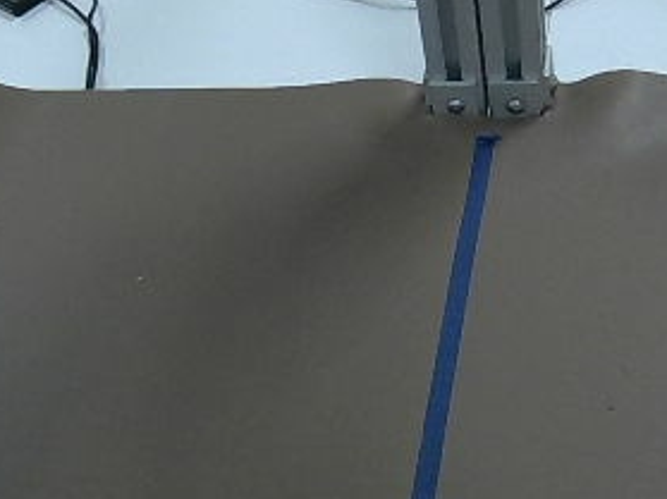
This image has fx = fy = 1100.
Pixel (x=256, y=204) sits 60.6 cm from the camera.
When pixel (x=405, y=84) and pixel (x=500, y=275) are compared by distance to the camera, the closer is pixel (x=500, y=275).
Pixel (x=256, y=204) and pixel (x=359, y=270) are 8.1 cm apart.
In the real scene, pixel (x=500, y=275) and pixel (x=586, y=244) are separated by 4.5 cm, point to point.
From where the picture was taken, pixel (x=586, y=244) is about 54.2 cm away.
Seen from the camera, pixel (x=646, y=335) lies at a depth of 50.1 cm.
